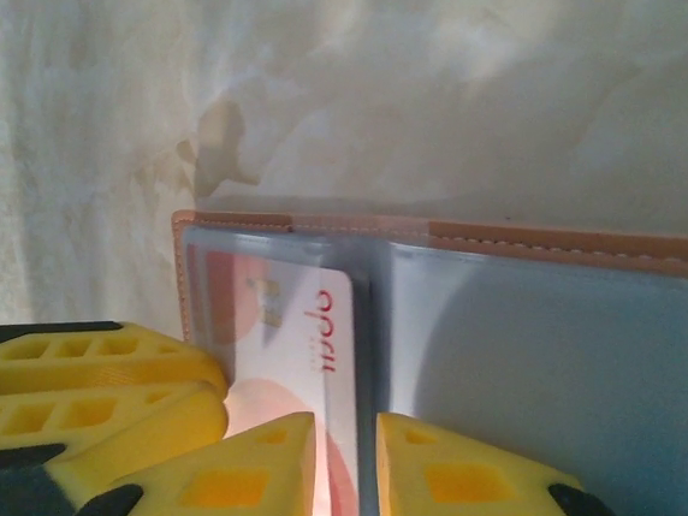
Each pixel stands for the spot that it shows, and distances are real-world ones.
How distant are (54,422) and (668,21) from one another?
0.134m

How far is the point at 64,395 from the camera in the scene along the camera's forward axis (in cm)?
11.1

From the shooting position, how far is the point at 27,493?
0.295 feet

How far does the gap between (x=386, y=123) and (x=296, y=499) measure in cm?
7.4

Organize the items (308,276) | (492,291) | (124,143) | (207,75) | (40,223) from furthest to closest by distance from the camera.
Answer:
(40,223) → (124,143) → (207,75) → (308,276) → (492,291)

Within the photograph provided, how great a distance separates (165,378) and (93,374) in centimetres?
1.8

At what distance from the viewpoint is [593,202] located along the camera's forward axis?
76 mm

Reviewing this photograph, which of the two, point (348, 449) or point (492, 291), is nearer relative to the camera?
point (492, 291)

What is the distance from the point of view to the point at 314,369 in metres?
0.109

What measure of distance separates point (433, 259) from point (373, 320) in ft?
0.068

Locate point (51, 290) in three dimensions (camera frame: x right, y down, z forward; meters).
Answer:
(-0.183, 0.020, 0.293)

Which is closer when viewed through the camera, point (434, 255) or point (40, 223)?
point (434, 255)

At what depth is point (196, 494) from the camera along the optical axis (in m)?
0.066

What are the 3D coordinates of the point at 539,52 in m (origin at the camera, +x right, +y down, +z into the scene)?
(0.033, -0.034, 0.078)

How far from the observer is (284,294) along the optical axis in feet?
0.367

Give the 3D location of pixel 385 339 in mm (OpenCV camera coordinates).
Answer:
(9, 17, 101)

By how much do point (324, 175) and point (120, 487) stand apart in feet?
0.257

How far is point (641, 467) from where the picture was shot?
0.231ft

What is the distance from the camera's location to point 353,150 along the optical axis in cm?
10.9

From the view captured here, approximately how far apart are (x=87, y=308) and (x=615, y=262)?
0.837 feet

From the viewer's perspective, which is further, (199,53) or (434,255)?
(199,53)

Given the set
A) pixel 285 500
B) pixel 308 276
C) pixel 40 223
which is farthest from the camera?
pixel 40 223

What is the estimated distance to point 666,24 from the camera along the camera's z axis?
0.217ft
